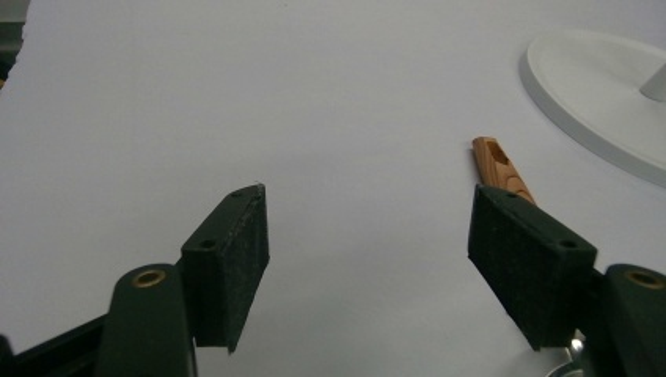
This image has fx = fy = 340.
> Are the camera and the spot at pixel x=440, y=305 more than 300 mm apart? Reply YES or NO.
NO
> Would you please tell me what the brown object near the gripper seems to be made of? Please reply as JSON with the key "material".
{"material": "wood"}
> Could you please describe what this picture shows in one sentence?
A dark two-fingered gripper is open above a pale surface, with a brown wood-grained object partly hidden behind its right finger and a round white base at the upper right.
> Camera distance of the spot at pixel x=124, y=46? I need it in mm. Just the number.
242
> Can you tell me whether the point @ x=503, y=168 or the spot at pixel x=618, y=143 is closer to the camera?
point @ x=503, y=168
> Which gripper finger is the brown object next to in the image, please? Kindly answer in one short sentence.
The brown object is next to the right gripper finger.
